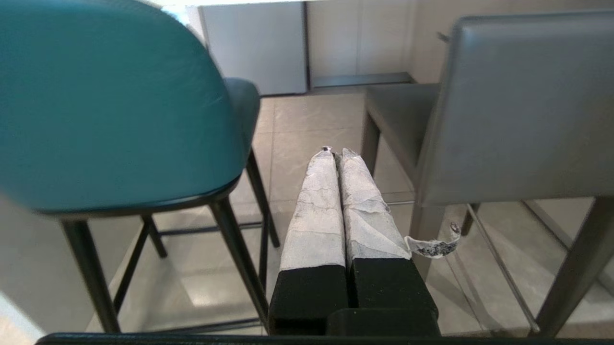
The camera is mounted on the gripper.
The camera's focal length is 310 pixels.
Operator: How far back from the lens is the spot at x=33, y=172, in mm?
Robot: The depth is 412 mm.
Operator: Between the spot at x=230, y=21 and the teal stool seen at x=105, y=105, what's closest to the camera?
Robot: That's the teal stool seen at x=105, y=105.
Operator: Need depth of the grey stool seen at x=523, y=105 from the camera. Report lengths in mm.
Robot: Maybe 392 mm.
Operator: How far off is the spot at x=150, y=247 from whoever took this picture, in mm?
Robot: 1144 mm.
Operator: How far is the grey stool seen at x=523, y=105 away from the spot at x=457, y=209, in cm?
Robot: Roughly 94.2 cm.
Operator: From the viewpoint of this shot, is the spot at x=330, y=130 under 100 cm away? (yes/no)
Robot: No.
